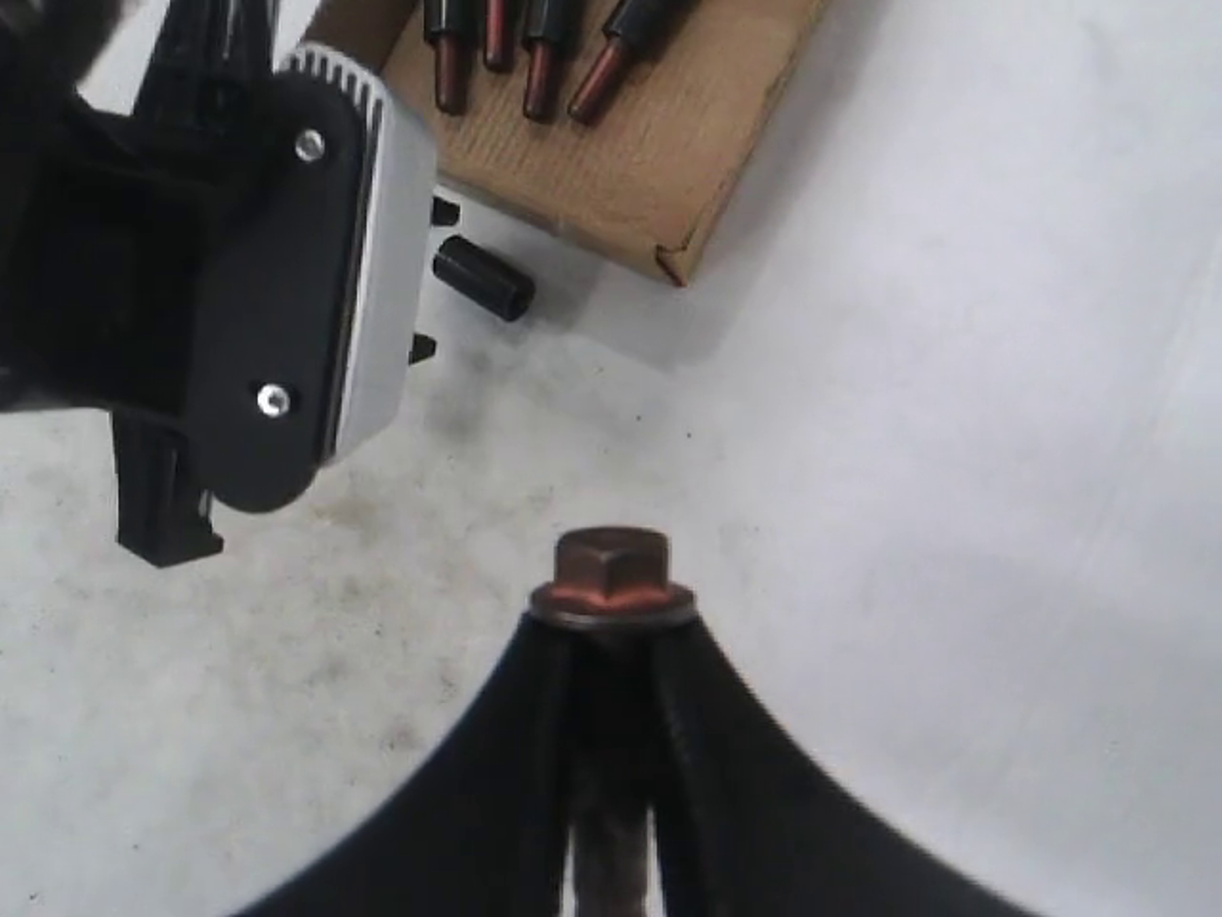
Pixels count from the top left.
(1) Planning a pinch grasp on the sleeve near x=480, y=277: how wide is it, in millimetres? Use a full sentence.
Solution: For the sleeve near x=480, y=277, the width is 18 millimetres.
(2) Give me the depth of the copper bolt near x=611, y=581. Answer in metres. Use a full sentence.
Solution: Along the camera's viewing axis, the copper bolt near x=611, y=581 is 0.106 metres out.
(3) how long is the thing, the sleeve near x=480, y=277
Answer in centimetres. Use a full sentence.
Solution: Taking its longest dimension, the sleeve near x=480, y=277 measures about 3.8 centimetres.
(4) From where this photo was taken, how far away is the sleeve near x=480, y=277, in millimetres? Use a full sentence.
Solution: The sleeve near x=480, y=277 lies at roughly 325 millimetres from the camera.
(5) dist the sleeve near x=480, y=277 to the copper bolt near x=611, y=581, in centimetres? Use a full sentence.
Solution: The copper bolt near x=611, y=581 lies at a distance from the sleeve near x=480, y=277 of about 23.3 centimetres.
